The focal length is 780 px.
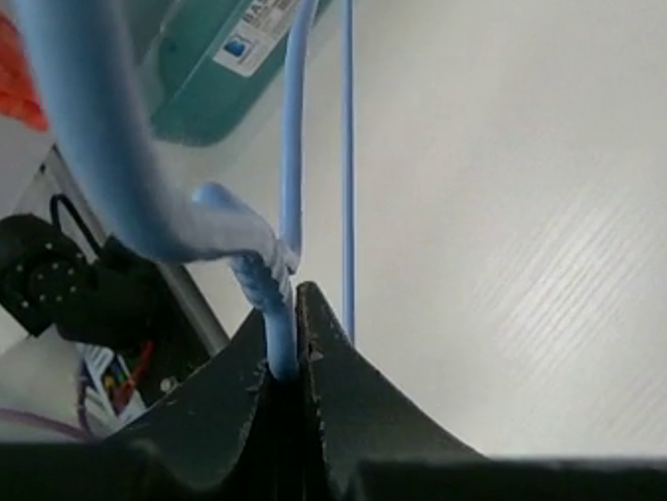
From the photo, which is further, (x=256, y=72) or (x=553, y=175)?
(x=256, y=72)

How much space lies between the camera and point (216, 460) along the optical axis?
0.07 metres

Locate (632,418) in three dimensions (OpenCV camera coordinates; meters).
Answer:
(0.139, 0.078, 0.372)

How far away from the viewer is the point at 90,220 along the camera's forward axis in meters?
0.75

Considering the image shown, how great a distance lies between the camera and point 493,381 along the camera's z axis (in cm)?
42.4

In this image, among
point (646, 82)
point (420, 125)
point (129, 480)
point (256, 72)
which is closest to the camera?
point (129, 480)

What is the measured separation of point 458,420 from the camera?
1.423 ft

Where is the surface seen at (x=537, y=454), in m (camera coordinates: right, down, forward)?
(0.102, 0.101, 0.400)

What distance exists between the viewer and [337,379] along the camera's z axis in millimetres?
99

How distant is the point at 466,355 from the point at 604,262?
9.2cm

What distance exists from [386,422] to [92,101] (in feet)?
0.16

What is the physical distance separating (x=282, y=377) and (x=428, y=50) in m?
0.44

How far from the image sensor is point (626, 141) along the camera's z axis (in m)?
0.40

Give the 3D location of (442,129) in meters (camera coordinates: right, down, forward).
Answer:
(0.068, -0.076, 0.487)

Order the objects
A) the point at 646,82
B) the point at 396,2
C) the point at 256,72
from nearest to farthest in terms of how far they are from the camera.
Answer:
the point at 646,82
the point at 396,2
the point at 256,72

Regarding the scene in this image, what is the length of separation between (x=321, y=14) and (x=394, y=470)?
0.59 meters

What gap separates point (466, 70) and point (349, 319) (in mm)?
174

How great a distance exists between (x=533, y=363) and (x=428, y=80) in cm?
19.8

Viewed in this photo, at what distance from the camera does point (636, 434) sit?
0.37 meters

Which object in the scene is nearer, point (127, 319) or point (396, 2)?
point (396, 2)

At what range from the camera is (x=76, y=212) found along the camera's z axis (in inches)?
30.36

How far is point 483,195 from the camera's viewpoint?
456 millimetres

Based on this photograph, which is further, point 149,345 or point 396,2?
point 149,345
